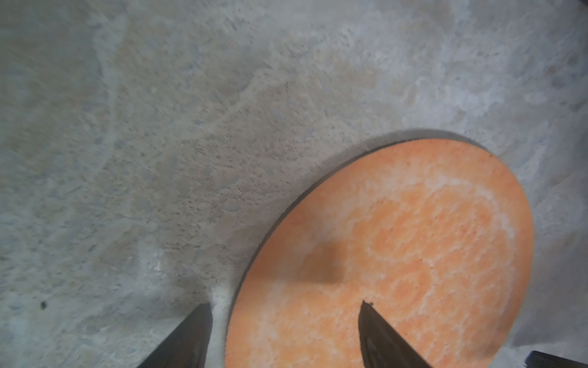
Can you tell how far the spot at (88, 287) is from the camera (centimeters)?
~8.3 cm
Can you tell how far the spot at (288, 207) is from the camera (centimeters)?
~9.5 cm
Can you tell how far the spot at (350, 219) is from the camera (centimeters)?
~10.1 cm
Can you tell how far the spot at (155, 307) is from the camera (centimeters)?
~9.1 cm
